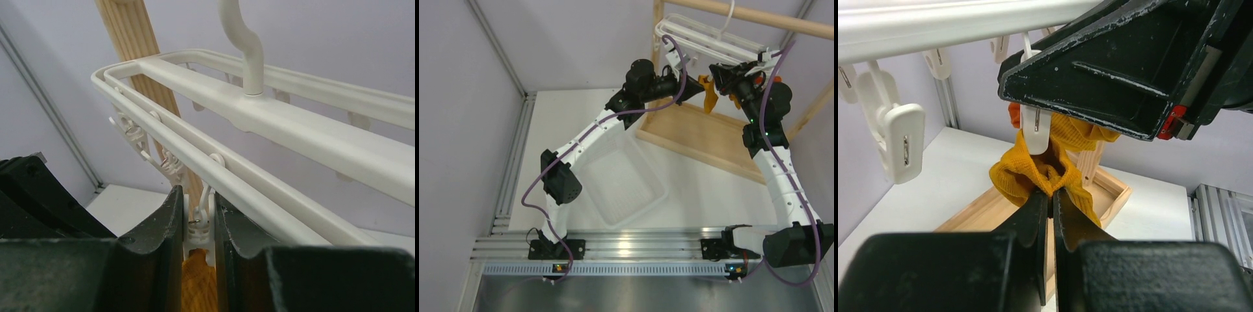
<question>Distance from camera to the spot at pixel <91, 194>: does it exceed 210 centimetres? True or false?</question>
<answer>False.</answer>
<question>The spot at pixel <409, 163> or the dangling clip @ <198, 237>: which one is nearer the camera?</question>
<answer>The spot at pixel <409, 163>.</answer>
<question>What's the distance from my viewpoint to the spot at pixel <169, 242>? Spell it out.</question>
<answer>Seven centimetres.</answer>
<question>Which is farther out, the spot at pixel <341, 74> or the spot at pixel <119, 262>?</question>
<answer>The spot at pixel <341, 74>.</answer>
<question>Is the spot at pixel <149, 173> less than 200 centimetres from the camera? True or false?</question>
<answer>True.</answer>
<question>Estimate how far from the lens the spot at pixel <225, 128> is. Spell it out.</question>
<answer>Fifty-nine centimetres.</answer>
